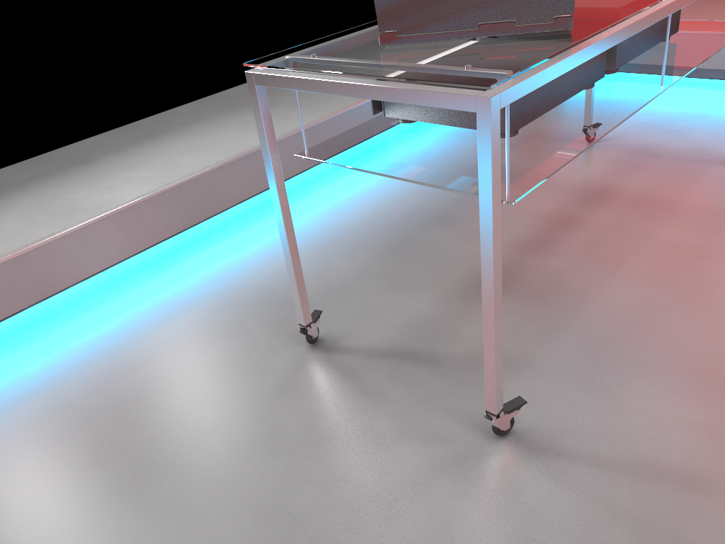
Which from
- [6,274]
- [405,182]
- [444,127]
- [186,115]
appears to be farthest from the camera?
[186,115]

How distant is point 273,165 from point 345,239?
75cm

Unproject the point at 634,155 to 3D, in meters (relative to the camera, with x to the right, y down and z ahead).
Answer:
(1.00, -0.43, 2.32)

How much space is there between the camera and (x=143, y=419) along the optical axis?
1.40 m

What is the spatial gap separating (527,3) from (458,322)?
772mm

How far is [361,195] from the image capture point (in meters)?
2.31

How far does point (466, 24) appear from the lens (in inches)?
43.4

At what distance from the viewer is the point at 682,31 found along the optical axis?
6.11 ft

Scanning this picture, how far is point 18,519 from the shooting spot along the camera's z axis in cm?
120

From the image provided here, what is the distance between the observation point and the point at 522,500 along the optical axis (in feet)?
3.60

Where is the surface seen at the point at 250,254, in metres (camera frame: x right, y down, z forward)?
(-0.36, -0.06, 2.02)

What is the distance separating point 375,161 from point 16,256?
1.02 m

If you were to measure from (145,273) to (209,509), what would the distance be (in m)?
1.02

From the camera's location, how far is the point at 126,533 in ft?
3.75

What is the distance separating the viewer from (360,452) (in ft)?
4.06

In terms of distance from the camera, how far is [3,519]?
120cm

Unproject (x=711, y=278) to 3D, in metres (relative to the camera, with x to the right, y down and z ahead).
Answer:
(0.89, 0.02, 1.60)

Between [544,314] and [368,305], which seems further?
[368,305]

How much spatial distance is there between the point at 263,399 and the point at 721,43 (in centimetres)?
152

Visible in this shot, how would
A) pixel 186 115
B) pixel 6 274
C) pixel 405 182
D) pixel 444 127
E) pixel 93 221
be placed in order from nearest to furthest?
1. pixel 444 127
2. pixel 6 274
3. pixel 93 221
4. pixel 405 182
5. pixel 186 115

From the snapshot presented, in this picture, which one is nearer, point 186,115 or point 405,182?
point 405,182

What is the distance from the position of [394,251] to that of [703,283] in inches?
33.0
